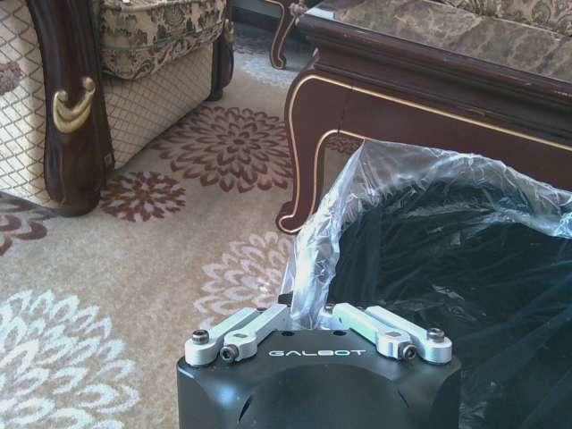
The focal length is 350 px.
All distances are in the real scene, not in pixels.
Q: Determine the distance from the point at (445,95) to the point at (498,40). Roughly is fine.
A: About 11 inches, straight-line.
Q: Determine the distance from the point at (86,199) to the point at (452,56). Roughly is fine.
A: About 32 inches, straight-line.
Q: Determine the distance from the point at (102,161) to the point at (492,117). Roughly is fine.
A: About 33 inches, straight-line.
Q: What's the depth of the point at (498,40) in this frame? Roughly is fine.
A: The depth is 30 inches.
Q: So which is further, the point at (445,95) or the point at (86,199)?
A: I think the point at (86,199).
